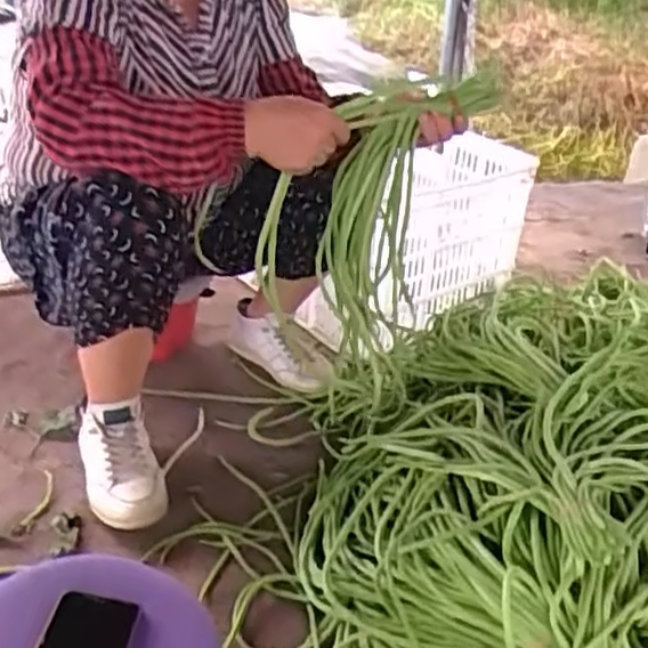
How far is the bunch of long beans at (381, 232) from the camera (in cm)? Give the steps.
Endpoints: (479, 74), (359, 357)
Real span ≈ 38.9 cm
Apparent span = √((479 - 359)² + (357 - 74)²) = 307 px
Focal length ≈ 780 px
Distance = focal length × real span / apparent span = 780 × 38.9 / 307 = 98.8 cm
